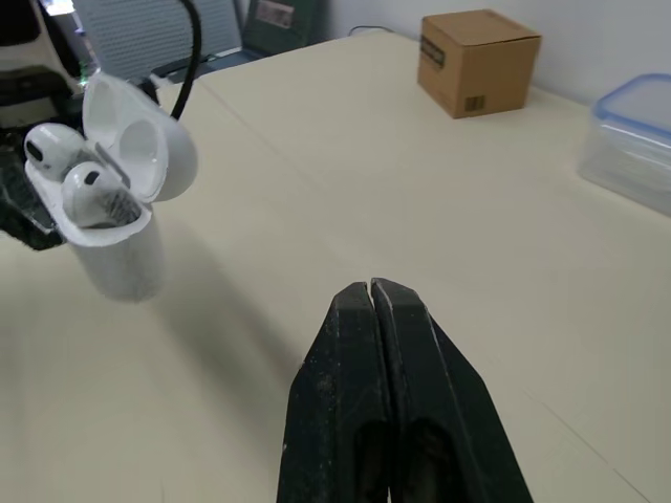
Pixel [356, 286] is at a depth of 8.9 centimetres.
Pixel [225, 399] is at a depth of 27.4 centimetres.
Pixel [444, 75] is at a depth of 53.7 centimetres.
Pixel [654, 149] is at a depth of 36.4 centimetres.
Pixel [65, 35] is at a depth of 16.4 centimetres.
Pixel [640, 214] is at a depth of 39.7 centimetres.
